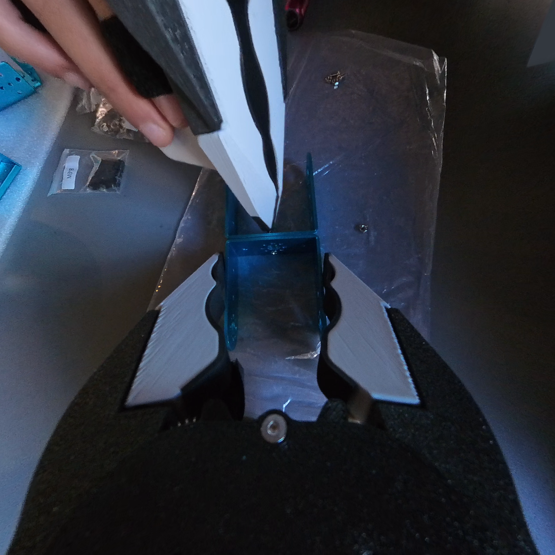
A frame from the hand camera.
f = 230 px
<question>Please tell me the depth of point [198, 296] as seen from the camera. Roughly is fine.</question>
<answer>Close to 0.10 m.</answer>
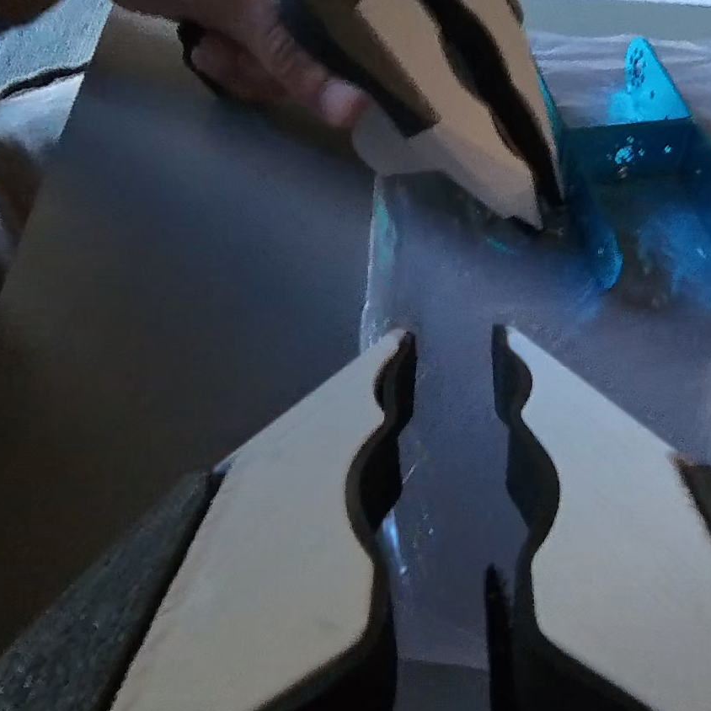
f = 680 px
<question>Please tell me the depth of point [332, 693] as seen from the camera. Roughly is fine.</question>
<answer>Close to 0.07 m.</answer>
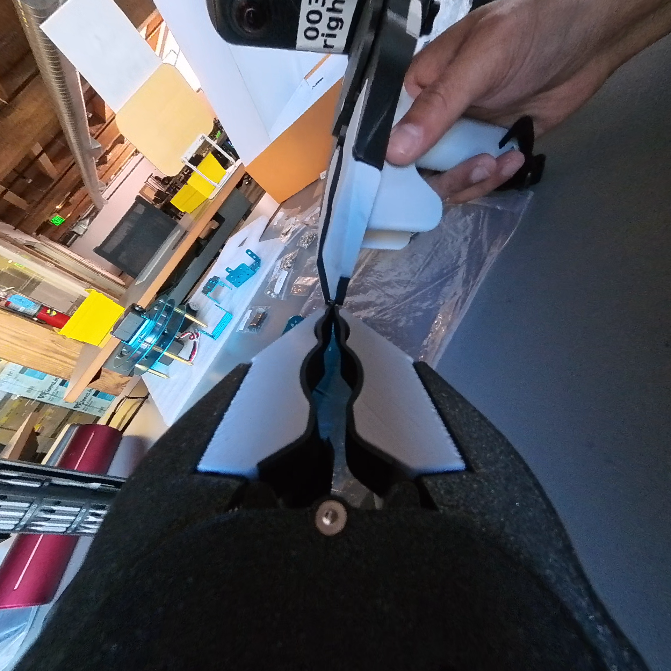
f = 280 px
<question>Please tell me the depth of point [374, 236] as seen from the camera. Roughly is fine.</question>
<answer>Close to 0.17 m.</answer>
